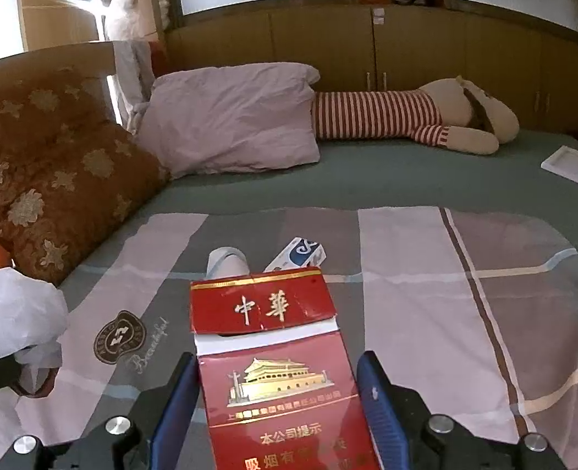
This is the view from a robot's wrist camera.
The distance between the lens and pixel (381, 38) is 44.1 inches.
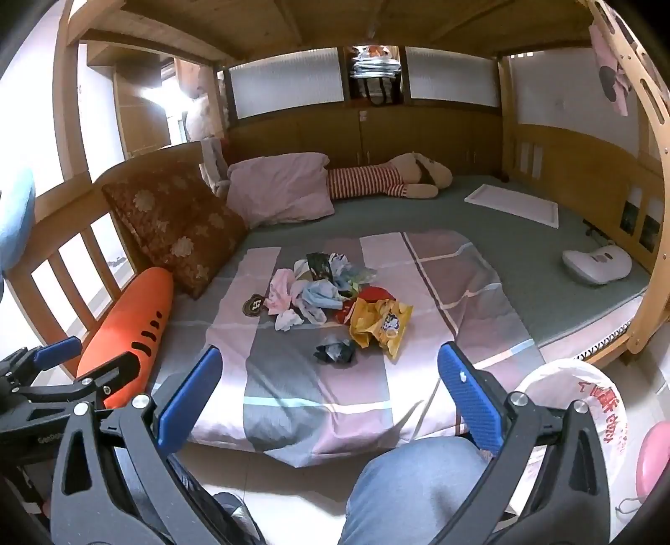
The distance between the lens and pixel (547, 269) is 23.3 inches.
